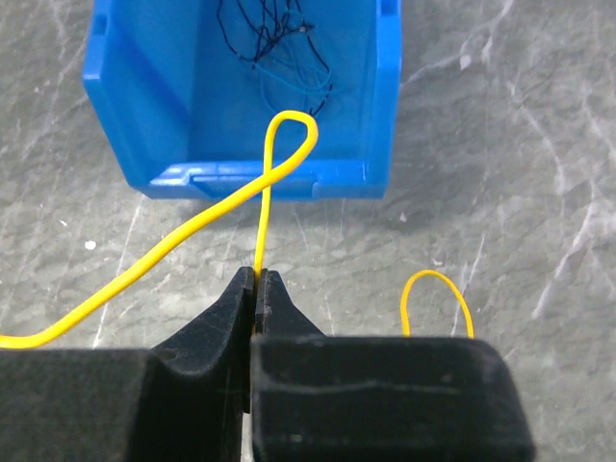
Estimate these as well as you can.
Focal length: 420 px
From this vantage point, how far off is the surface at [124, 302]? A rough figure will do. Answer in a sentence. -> The surface at [124, 302] has a depth from the camera of 0.29 m.
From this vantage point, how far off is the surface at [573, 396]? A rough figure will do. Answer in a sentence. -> The surface at [573, 396] has a depth from the camera of 0.26 m.
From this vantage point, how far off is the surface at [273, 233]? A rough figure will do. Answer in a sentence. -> The surface at [273, 233] has a depth from the camera of 0.29 m.
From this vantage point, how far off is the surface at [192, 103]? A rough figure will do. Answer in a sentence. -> The surface at [192, 103] has a depth from the camera of 0.31 m.
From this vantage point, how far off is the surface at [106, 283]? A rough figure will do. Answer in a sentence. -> The surface at [106, 283] has a depth from the camera of 0.29 m.
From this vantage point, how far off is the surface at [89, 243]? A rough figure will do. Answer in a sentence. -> The surface at [89, 243] has a depth from the camera of 0.30 m.
